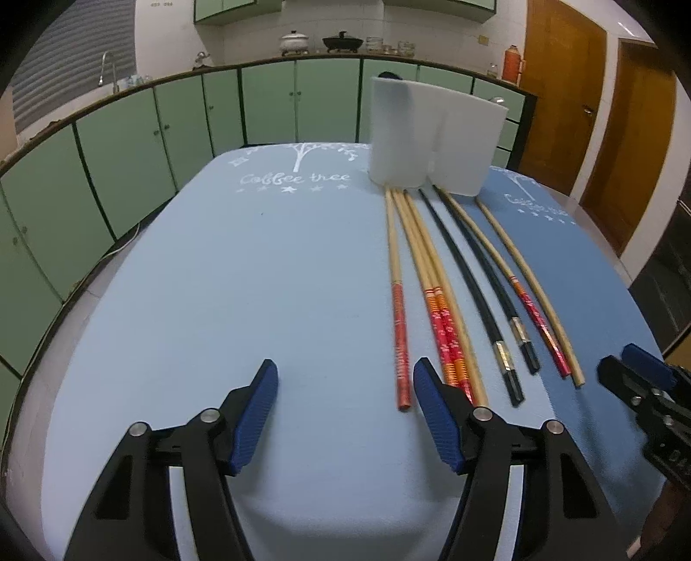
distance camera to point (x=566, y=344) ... 13.7 cm.
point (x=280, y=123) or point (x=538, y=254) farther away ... Point (x=280, y=123).
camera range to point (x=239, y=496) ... 8.5 cm.
